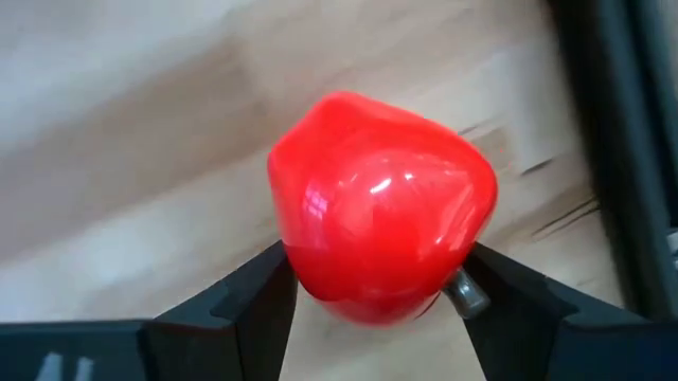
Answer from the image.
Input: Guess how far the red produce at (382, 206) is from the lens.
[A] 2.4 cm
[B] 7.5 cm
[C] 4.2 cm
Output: B
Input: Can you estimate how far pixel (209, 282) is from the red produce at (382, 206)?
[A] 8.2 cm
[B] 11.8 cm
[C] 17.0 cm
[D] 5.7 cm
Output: A
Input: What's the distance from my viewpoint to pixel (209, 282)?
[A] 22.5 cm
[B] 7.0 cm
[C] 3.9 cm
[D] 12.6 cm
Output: D
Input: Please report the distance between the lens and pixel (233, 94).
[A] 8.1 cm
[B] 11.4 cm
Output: B
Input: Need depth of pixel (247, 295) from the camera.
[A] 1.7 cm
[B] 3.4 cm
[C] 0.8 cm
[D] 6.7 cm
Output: D
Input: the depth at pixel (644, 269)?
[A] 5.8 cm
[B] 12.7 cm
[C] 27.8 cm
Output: B
